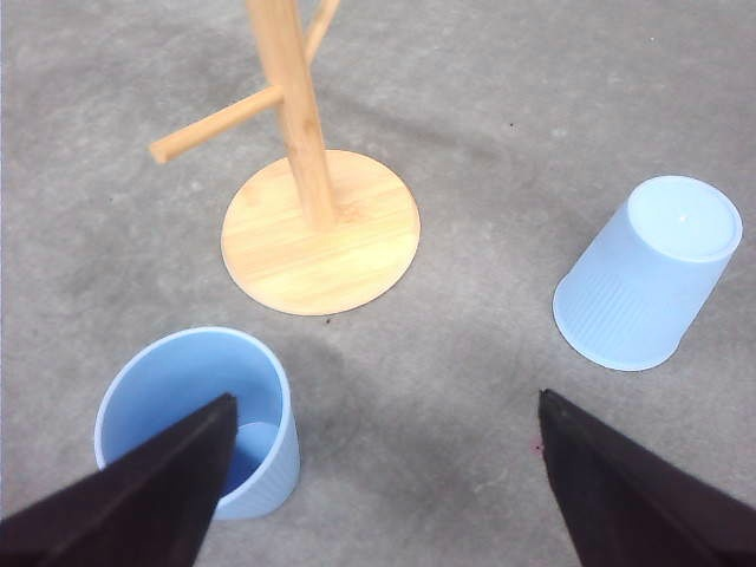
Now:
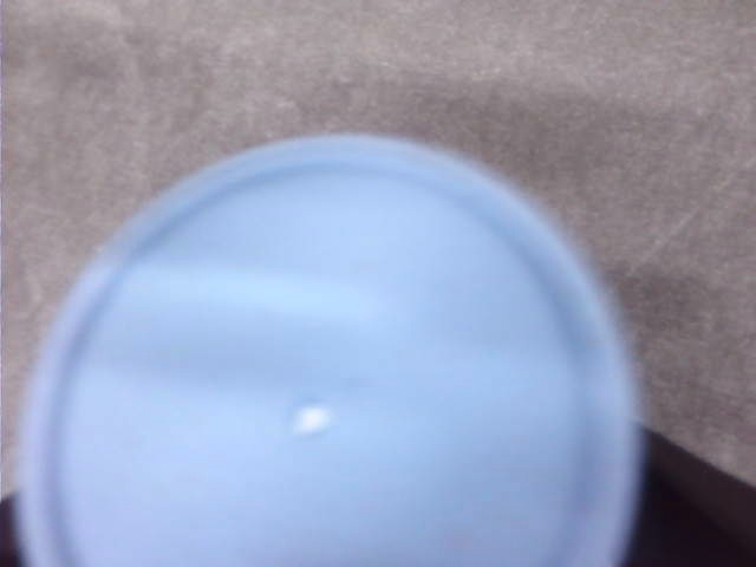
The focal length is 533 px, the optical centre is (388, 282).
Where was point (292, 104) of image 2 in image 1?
[578, 194]
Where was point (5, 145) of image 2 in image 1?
[449, 176]
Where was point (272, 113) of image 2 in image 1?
[569, 195]
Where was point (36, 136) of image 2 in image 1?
[463, 176]
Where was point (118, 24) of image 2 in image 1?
[504, 145]
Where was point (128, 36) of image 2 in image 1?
[508, 150]
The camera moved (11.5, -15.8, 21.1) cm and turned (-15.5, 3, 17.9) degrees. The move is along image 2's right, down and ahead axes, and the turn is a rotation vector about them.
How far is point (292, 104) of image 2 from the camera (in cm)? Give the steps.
In image 1: (578, 194)
Lens distortion: small
Without the rotation = (578, 194) rotated by (15.5, -3, -17.9) degrees = (502, -17)
Shift in x = 502 - 292 = 210 px
Pixels from centre = 502 - 388 = 114 px
Depth = (focal length * move right - pixels from centre * move ahead) / shift = (533 * 11.5 - 114 * 21.1) / 210 = (6129.5 - 2405.4) / 210 = 3724.1 / 210 = 17.7 cm
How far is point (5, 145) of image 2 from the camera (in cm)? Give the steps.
In image 1: (449, 176)
Lens distortion: small
Without the rotation = (449, 176) rotated by (15.5, -3, -17.9) degrees = (363, 5)
Shift in x = 363 - 5 = 358 px
Pixels from centre = 363 - 388 = -25 px
Depth = (focal length * move right - pixels from centre * move ahead) / shift = (533 * 11.5 - (-25) * 21.1) / 358 = (6129.5 - (-527.5)) / 358 = 6657 / 358 = 18.6 cm
